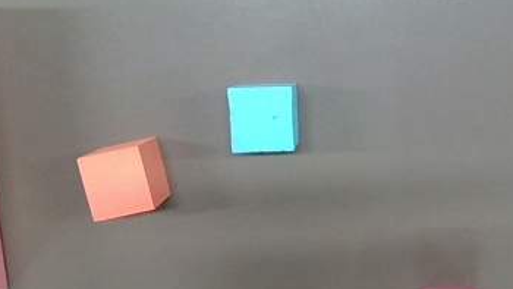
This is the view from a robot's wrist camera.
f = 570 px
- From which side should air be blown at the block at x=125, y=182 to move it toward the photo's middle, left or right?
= left
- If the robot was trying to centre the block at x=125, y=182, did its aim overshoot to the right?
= yes
